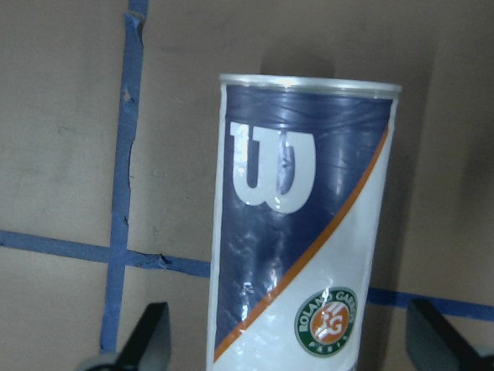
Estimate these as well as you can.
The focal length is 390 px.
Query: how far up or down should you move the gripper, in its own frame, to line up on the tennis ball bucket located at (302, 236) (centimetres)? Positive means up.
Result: +3.4
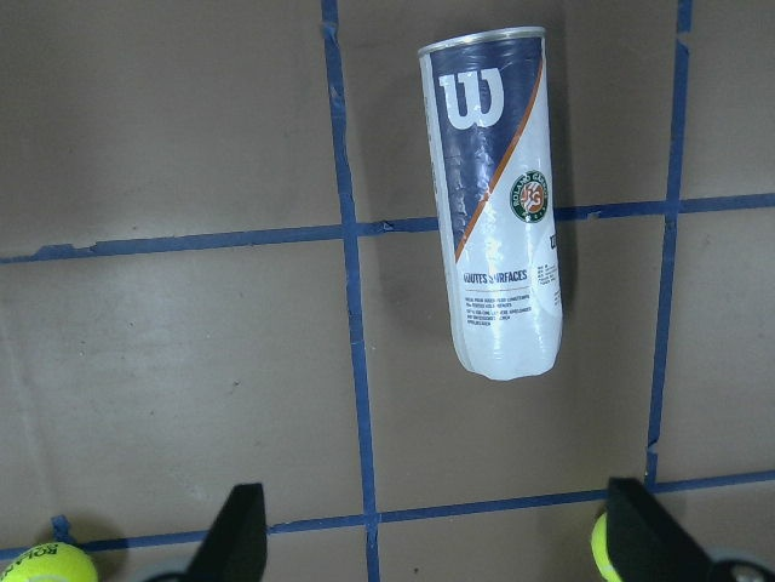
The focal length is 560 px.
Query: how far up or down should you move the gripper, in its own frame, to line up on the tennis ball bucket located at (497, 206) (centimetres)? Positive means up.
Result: +9.2
